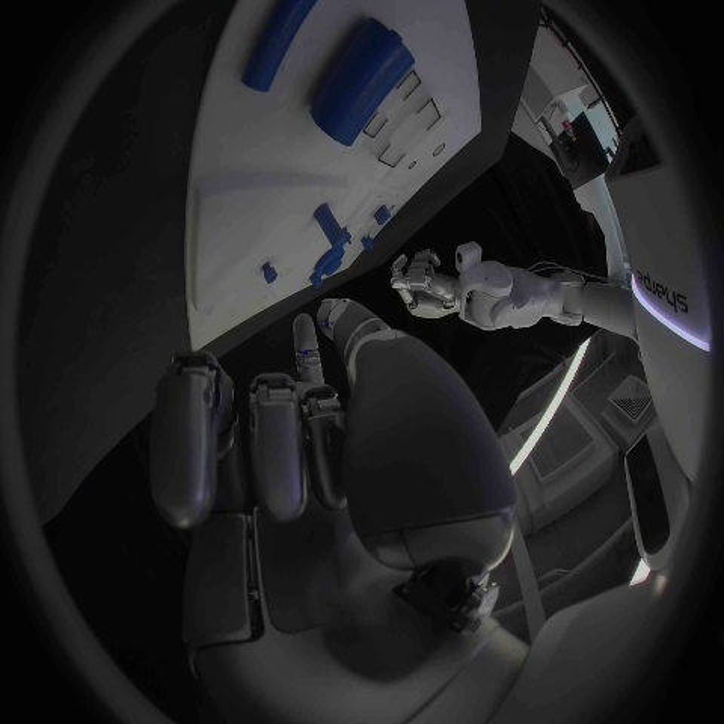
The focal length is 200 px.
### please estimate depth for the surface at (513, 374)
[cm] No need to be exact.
116 cm.

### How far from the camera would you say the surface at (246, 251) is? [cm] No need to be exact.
14 cm.

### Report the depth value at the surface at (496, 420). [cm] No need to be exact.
116 cm.

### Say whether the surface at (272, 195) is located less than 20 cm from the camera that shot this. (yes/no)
Yes.

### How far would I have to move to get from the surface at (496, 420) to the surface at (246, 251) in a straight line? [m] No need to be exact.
1.51 m.

